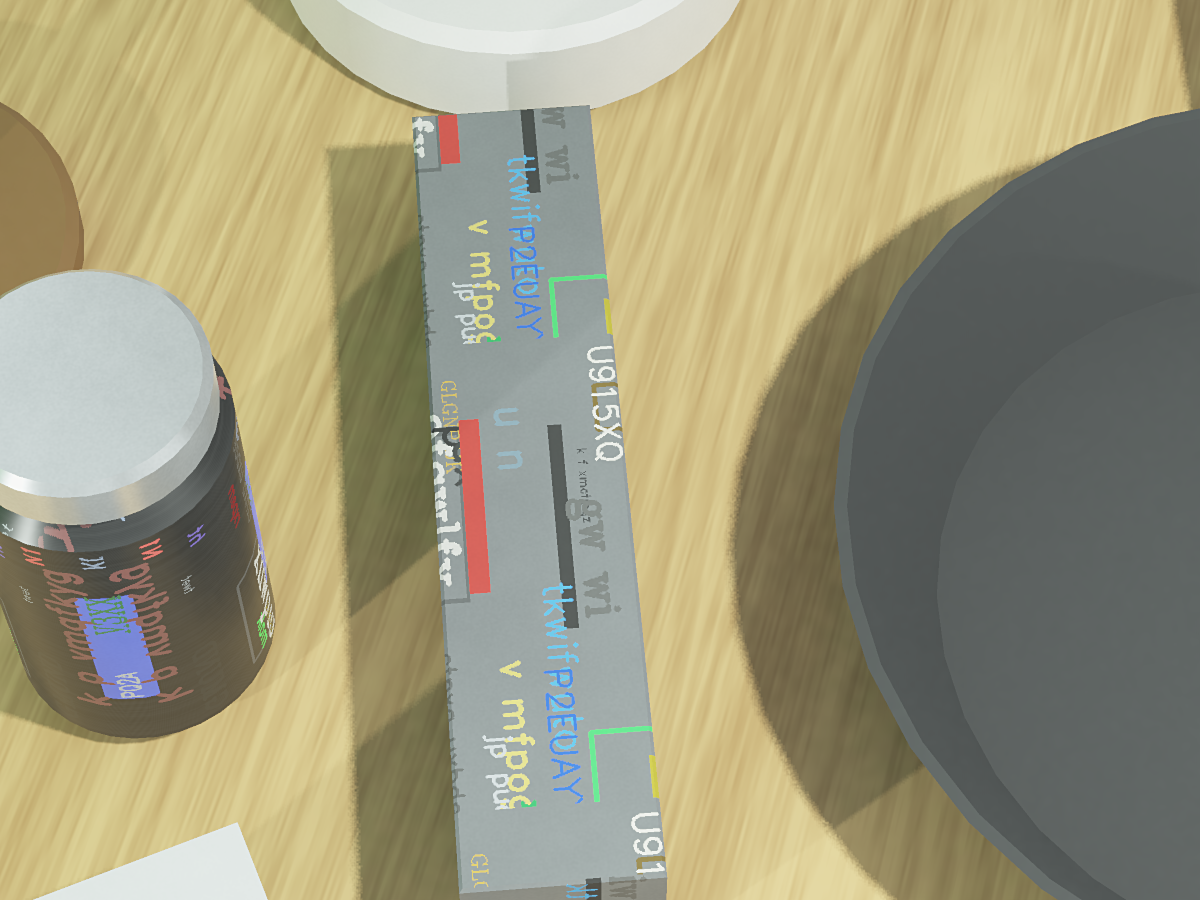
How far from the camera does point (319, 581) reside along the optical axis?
71.6cm

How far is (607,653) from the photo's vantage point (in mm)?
660

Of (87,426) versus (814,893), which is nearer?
(87,426)

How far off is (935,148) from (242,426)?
0.196 m

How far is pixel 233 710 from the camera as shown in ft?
2.289

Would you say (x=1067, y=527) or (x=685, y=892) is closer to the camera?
(x=685, y=892)

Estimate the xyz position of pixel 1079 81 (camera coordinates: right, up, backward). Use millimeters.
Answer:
(128, 98, -794)

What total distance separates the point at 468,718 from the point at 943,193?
0.212 metres

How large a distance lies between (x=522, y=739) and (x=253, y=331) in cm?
15.7

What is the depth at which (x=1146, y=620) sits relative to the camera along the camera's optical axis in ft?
2.311

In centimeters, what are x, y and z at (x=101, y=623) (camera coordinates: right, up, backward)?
(-10.7, -3.7, -63.9)

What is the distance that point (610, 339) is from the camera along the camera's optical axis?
2.308ft

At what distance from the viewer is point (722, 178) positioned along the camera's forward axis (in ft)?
2.551

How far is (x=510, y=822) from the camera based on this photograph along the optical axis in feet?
2.096

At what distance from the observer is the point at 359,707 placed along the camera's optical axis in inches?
27.48

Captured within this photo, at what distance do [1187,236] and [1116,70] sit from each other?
0.230 feet

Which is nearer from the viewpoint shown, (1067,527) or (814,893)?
(814,893)
